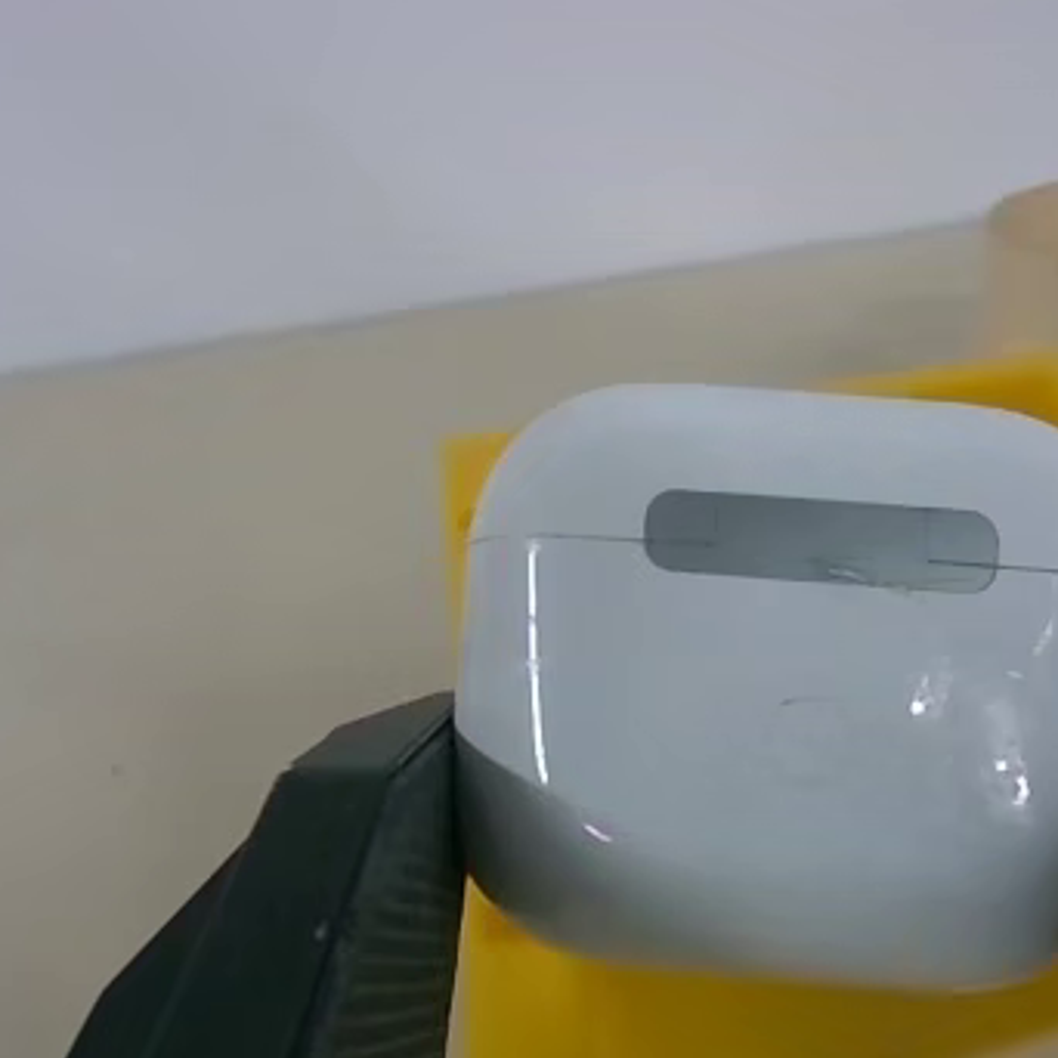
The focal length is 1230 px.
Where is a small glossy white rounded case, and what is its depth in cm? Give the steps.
Pixel: (802, 672)
Endpoints: (776, 973), (827, 397)
Size in the image = √((827 - 776)² + (973 - 397)²) = 578 px
Real size ≈ 4.3 cm
Depth = focal length · real size / size in the image = 1230 · 4.3 / 578 = 9.2 cm
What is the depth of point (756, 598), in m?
0.089
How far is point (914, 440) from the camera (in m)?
0.091
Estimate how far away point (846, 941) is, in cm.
8.8
